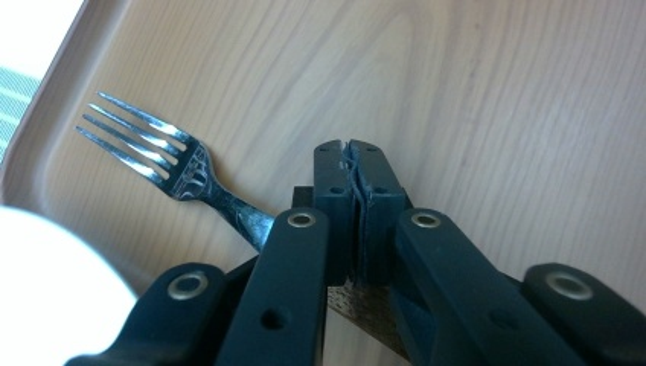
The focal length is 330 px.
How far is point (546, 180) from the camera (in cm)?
9.7
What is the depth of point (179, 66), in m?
0.143
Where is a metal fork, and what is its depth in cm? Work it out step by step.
Location: (191, 183)
Endpoints: (165, 191), (199, 140)
Size in the image = √((199 - 165)² + (191 - 140)²) = 61 px
True size ≈ 2.4 cm
Depth = focal length × true size / size in the image = 330 × 2.4 / 61 = 13.0 cm
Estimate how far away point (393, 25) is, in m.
0.120
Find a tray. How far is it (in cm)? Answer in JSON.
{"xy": [492, 93], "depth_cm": 10.6}
